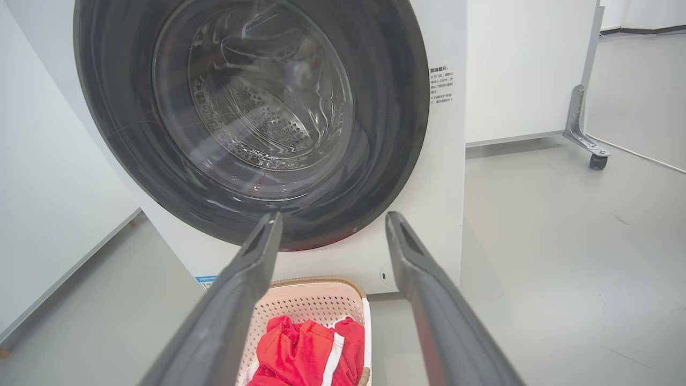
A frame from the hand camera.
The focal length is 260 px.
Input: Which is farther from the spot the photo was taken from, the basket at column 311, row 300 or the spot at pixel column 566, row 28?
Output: spot at pixel column 566, row 28
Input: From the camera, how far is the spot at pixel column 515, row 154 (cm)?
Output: 104.5
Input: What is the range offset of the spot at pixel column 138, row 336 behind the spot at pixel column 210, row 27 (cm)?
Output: 39.1
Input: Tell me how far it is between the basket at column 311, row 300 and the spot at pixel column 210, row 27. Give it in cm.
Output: 47.4
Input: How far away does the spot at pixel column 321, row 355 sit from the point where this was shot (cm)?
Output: 44.3
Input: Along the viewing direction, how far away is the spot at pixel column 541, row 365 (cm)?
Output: 43.3
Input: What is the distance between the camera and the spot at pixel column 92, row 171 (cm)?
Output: 108.3
